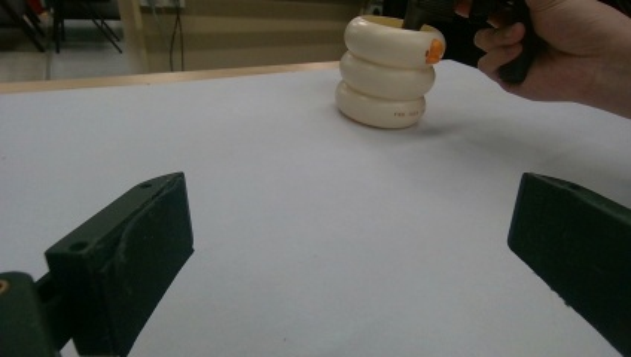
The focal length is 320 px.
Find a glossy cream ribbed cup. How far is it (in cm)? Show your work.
Position in the image: (386, 70)
Opposite edges: (340, 63), (434, 82)
Apparent size = √((434 − 340)² + (82 − 63)²) = 96 px
Real size ≈ 9.7 cm
Distance = focal length × real size / apparent size = 320 × 9.7 / 96 = 32.3 cm
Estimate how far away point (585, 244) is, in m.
0.071
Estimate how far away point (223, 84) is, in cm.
40.8
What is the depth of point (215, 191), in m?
0.227
